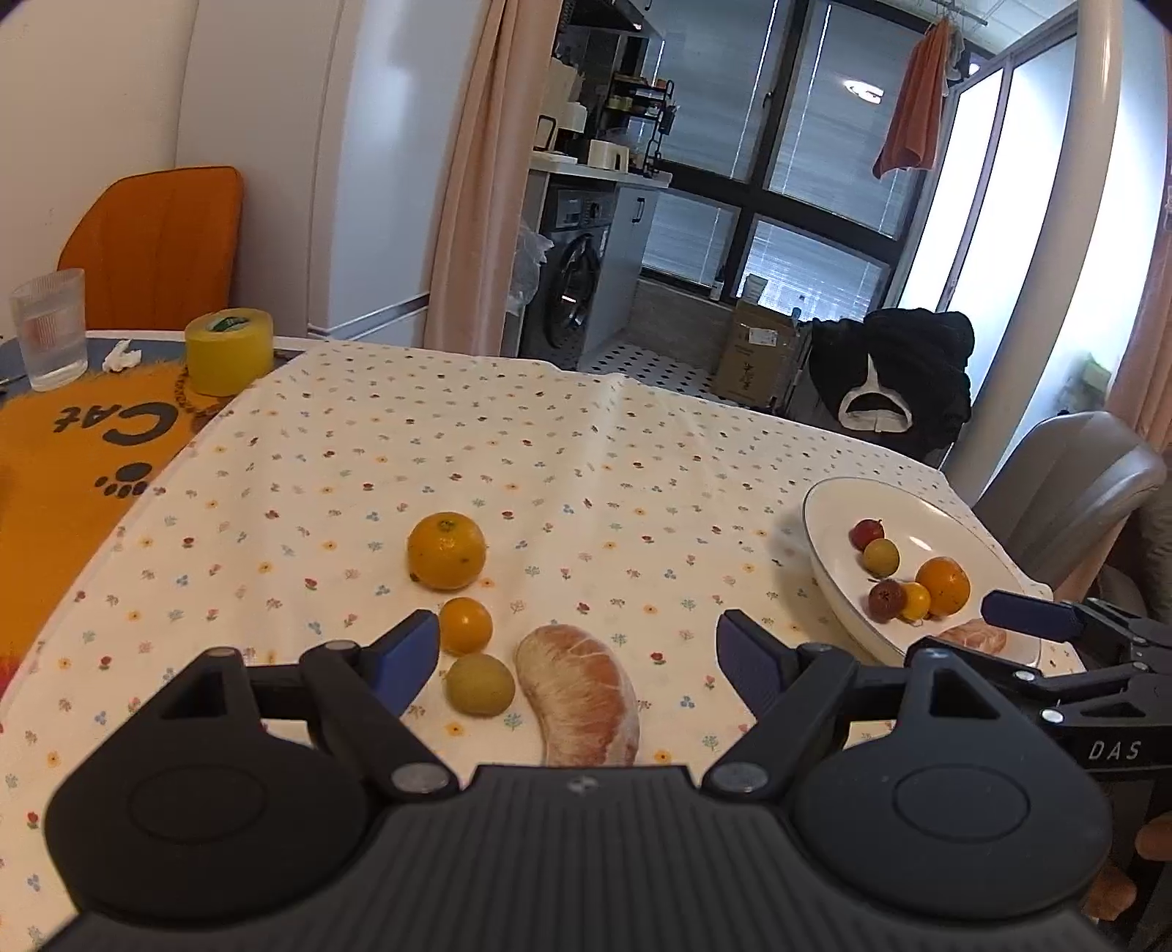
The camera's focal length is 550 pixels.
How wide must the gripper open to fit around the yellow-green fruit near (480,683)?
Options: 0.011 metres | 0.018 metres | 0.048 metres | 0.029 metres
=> 0.029 metres
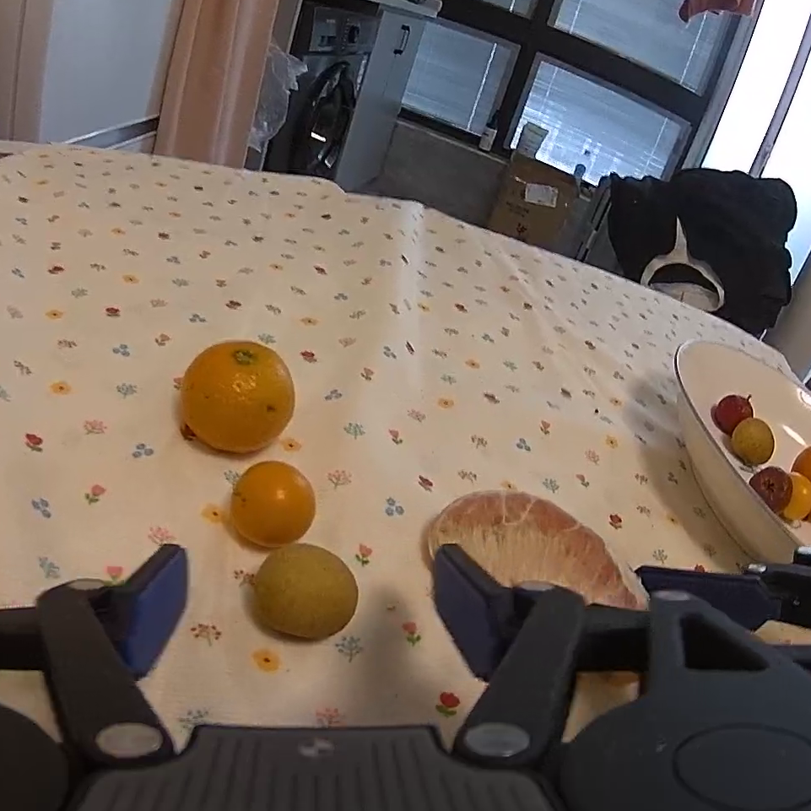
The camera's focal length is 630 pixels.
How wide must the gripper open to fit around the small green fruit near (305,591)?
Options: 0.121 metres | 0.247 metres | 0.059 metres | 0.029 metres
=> 0.029 metres
